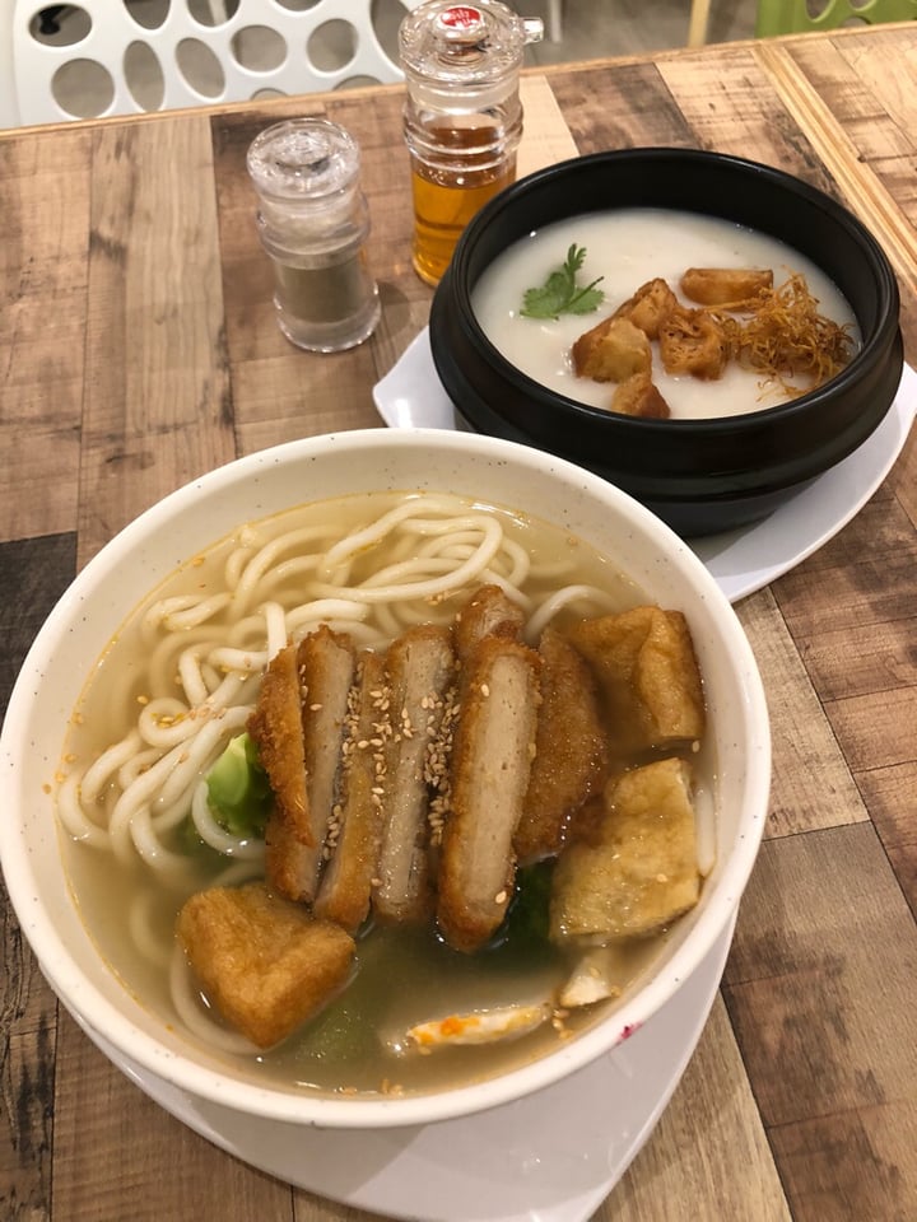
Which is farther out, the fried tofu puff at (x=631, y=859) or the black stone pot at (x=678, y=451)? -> the black stone pot
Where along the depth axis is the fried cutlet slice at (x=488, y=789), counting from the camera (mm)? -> 403 millimeters
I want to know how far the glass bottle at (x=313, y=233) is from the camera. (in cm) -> 54.9 centimeters
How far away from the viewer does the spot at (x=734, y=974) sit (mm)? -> 412 millimeters
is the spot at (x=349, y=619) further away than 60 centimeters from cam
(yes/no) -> no
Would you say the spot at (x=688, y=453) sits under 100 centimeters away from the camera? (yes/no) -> yes
